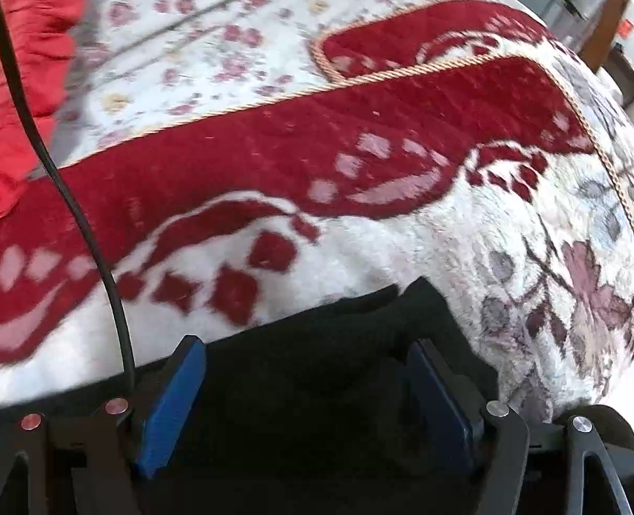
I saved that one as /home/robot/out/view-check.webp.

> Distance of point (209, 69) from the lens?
29.5 centimeters
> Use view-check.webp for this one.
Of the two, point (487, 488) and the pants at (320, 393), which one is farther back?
the pants at (320, 393)
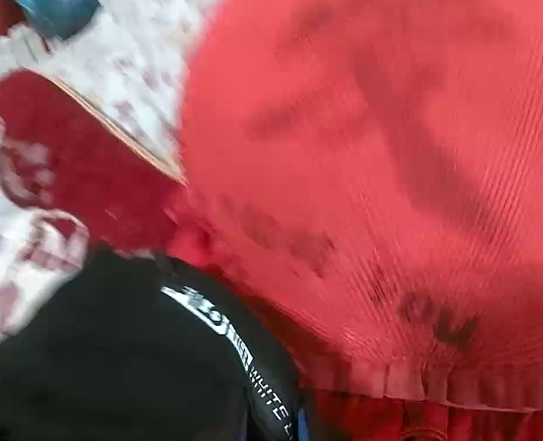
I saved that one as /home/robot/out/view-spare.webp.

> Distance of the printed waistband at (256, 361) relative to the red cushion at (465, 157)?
10.2 centimeters
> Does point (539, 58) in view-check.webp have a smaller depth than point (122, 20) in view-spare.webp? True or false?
true
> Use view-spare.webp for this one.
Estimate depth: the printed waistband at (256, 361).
11.7 centimeters
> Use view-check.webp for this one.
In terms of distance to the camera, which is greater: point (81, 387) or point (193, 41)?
point (193, 41)
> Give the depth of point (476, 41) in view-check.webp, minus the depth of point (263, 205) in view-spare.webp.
14.4 centimeters
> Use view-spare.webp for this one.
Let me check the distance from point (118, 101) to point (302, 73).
35.4 centimeters
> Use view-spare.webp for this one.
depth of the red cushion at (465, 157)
10.9 centimeters
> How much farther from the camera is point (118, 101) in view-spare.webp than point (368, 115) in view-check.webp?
17.1 centimeters
